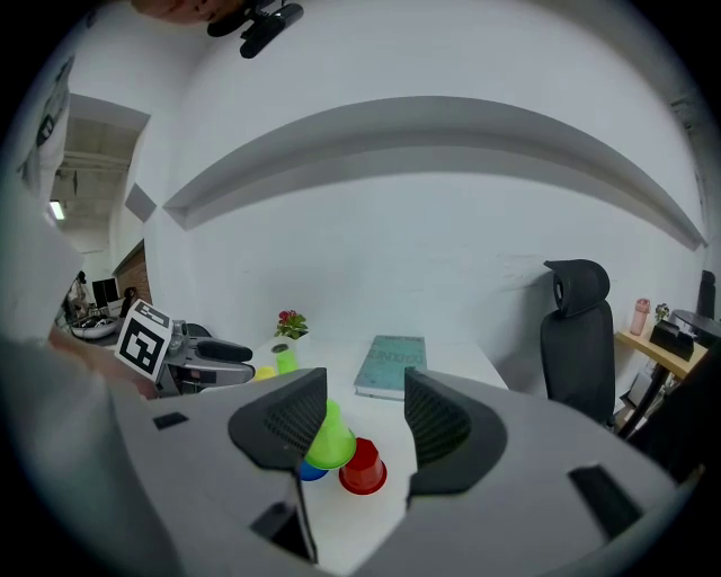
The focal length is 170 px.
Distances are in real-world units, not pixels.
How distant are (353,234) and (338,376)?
43.1cm

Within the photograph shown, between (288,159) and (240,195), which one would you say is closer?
(288,159)

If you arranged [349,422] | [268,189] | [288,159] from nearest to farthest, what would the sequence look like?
[349,422]
[288,159]
[268,189]

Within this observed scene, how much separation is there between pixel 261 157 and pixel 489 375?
1021mm

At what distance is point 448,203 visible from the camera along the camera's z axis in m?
0.463

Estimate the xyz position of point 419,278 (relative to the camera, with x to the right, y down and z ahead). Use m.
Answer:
(0.175, -0.024, 0.528)

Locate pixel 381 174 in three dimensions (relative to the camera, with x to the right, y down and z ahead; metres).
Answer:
(0.053, -0.357, 0.485)

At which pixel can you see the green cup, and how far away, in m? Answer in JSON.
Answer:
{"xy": [329, 441], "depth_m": 0.152}

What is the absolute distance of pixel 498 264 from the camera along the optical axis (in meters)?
0.465

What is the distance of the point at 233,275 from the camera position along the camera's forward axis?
688 mm

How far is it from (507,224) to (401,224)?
348 millimetres

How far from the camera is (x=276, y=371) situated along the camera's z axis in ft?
1.488

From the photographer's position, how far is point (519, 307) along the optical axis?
0.470 meters

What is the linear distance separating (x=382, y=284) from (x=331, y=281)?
0.177 m

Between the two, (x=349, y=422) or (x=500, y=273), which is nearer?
(x=349, y=422)

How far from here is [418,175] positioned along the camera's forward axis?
464 millimetres

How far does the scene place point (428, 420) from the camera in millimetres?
77

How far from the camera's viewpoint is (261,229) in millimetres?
609
